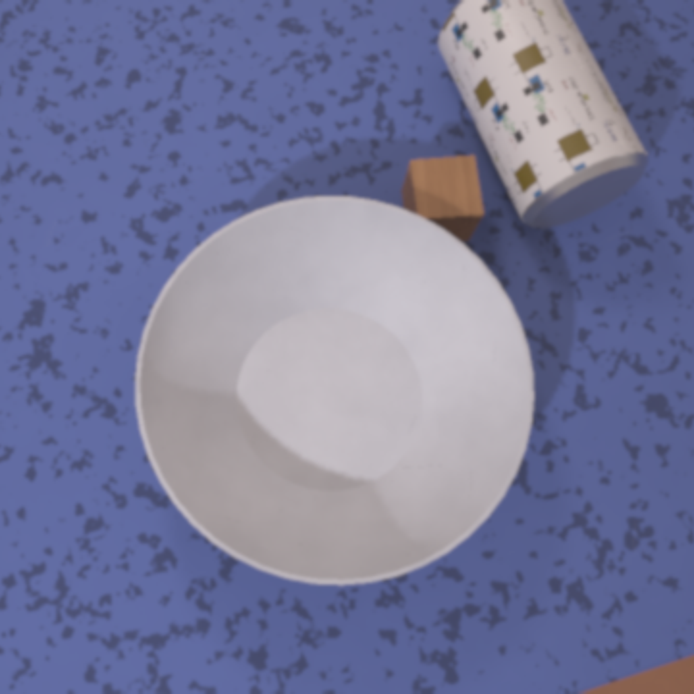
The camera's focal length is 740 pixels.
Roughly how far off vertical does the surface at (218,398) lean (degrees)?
about 48°
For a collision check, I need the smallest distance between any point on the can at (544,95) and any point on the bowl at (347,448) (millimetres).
about 45 mm
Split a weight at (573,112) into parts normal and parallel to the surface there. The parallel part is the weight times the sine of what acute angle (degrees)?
about 9°
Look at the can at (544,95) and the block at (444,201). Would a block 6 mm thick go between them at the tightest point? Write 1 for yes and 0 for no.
1
